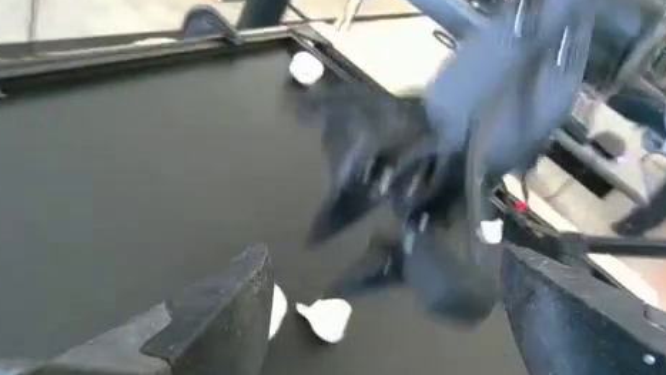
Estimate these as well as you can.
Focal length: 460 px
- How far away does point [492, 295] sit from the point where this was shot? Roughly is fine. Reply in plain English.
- Point [492, 295] sits about 11 in away.
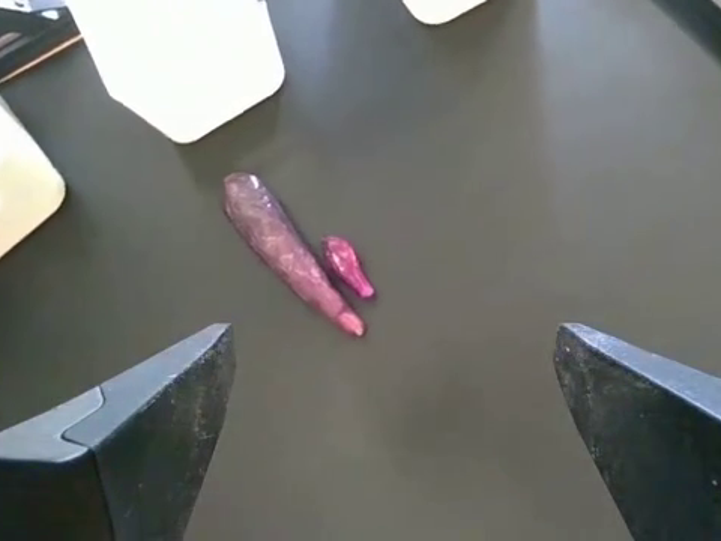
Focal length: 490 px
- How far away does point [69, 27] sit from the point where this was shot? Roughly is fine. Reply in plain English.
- Point [69, 27] sits about 20 in away.
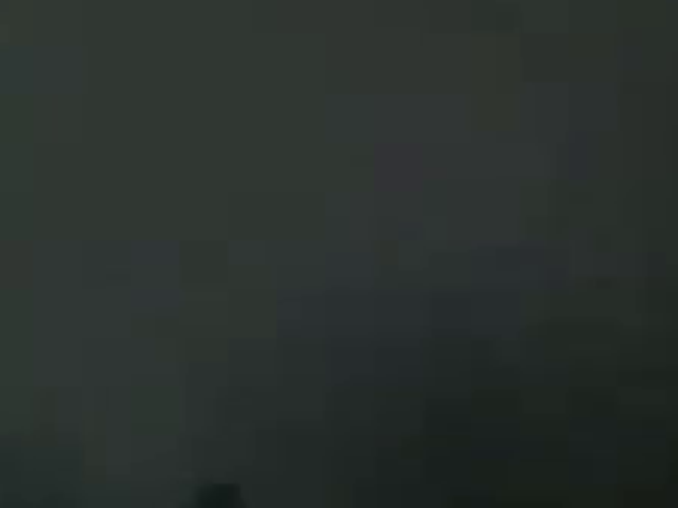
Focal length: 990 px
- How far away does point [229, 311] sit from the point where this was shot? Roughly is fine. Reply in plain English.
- Point [229, 311] sits about 10 in away.
